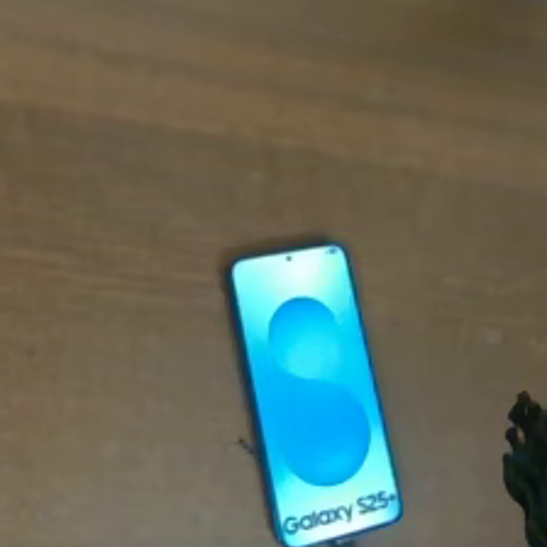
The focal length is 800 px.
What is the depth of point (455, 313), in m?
0.494
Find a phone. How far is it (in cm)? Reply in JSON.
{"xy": [333, 496], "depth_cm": 43.2}
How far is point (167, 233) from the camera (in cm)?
45.4
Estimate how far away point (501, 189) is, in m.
0.528
